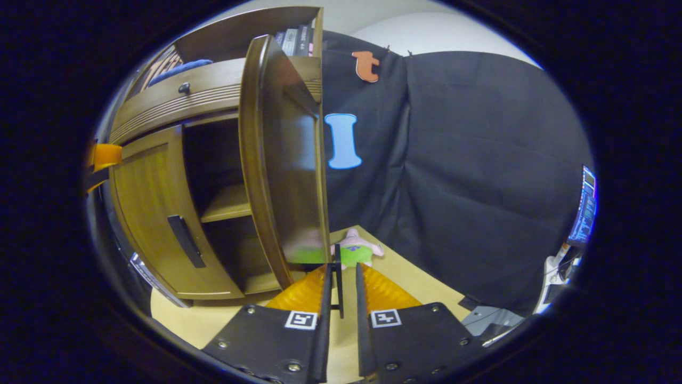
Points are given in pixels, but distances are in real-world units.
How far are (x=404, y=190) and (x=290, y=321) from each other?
866mm

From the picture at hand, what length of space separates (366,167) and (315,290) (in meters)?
0.715

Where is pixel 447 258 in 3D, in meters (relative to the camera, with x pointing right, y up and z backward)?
(0.488, -0.325, -0.629)

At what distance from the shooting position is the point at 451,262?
2.010 ft

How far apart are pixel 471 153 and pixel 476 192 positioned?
17.6 centimetres

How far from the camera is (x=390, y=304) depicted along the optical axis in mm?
75

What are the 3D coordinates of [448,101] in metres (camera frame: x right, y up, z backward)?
(0.469, 0.473, -0.527)

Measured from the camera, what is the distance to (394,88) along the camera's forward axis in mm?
640

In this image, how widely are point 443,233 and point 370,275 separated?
2.319 ft

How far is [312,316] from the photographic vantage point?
0.062 meters

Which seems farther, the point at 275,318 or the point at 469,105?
the point at 469,105

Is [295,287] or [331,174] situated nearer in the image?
[295,287]

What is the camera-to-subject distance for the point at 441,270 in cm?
65.5

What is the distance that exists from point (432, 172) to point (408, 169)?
0.136 m

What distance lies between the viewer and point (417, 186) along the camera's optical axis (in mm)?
755

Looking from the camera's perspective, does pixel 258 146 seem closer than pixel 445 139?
Yes

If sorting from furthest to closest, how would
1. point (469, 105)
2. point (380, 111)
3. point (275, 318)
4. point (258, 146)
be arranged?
point (380, 111), point (469, 105), point (258, 146), point (275, 318)

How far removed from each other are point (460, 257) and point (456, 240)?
0.321 ft

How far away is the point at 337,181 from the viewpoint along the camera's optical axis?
734mm

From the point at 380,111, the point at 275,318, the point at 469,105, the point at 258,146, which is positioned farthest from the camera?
the point at 380,111

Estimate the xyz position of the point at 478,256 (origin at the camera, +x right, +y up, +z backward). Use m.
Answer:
(0.566, -0.283, -0.499)

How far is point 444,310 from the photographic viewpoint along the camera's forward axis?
0.056m

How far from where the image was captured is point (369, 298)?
8.4 centimetres
